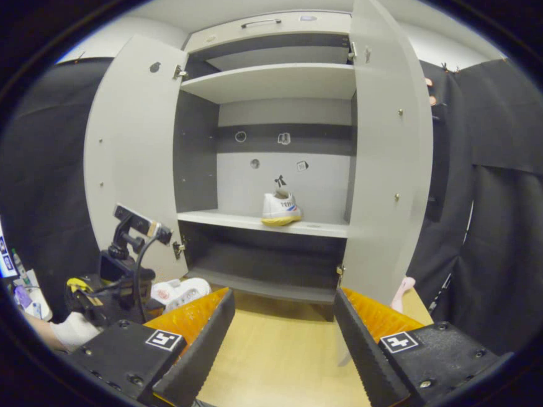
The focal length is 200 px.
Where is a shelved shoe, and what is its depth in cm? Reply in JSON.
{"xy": [281, 210], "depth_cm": 44.2}
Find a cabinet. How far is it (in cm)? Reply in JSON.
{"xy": [270, 80], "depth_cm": 43.5}
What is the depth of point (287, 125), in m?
0.637
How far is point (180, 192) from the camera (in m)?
0.523
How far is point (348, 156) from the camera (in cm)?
63.5
